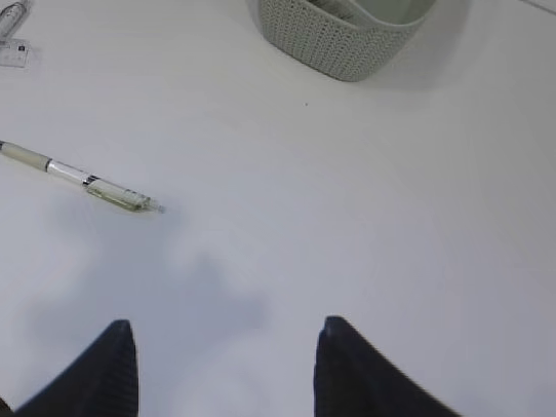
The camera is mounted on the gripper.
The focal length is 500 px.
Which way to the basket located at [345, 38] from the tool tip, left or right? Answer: right
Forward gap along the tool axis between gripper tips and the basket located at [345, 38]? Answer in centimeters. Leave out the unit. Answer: 34.6
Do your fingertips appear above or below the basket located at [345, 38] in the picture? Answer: below
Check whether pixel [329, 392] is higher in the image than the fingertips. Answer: no
